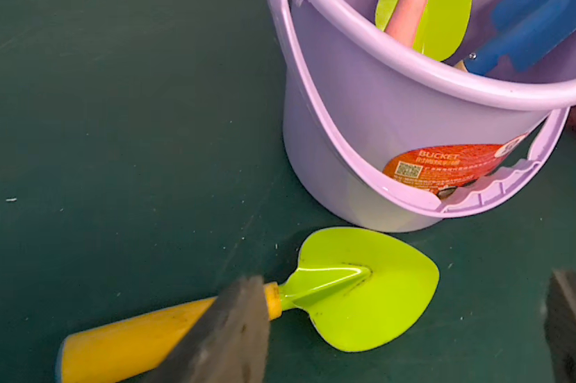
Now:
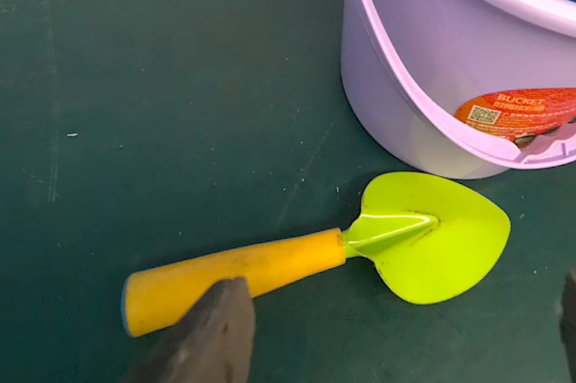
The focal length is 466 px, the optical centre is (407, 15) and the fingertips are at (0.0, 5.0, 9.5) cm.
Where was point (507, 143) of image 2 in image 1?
[430, 195]
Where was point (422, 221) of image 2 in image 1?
[355, 273]
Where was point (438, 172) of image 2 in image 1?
[371, 226]
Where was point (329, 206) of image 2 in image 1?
[267, 262]
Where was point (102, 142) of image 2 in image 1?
[41, 206]
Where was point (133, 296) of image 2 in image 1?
[69, 357]
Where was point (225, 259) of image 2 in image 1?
[164, 316]
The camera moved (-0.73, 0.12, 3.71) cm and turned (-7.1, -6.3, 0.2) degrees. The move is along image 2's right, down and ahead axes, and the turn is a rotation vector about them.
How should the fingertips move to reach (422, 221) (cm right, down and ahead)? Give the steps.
Same point in image 1: (355, 273)
Lens distortion: small, but non-square pixels can throw off triangulation
Depth by eye ≈ 25.4 cm
Right of the camera ≈ 0.8 cm
Down from the camera ≈ 10.4 cm
From the fingertips = (right, down, depth) - fingertips = (0.8, 10.4, 25.4) - (0.0, 5.0, 9.5) = (0.8, 5.4, 15.9) cm
Between the fingers? no
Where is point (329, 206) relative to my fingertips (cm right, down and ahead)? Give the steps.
Same point in image 1: (267, 262)
Lens distortion: small, but non-square pixels can throw off triangulation
Depth by eye ≈ 26.8 cm
Right of the camera ≈ -4.5 cm
Down from the camera ≈ 10.2 cm
From the fingertips = (right, down, depth) - fingertips = (-4.5, 10.2, 26.8) - (0.0, 5.0, 9.5) = (-4.5, 5.2, 17.3) cm
Between the fingers? no
